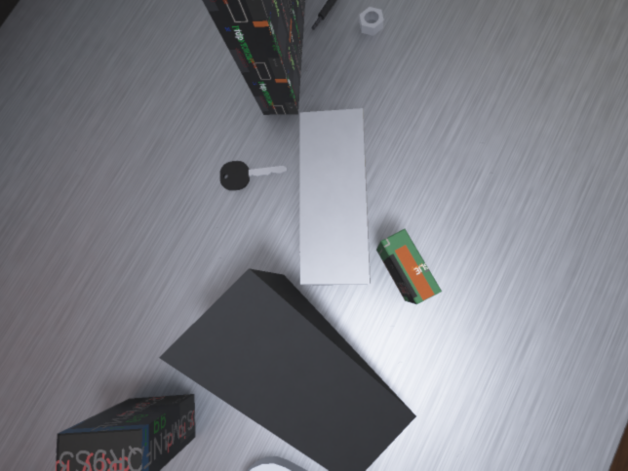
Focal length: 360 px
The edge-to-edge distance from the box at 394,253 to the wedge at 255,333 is 0.052 m.
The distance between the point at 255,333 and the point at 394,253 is 0.096 m.
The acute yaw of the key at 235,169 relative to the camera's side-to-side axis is 5°.
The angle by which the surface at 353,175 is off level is 0°.
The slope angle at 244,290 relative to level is 35°.
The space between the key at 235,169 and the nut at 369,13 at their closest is 0.141 m.
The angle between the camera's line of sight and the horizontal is 80°.
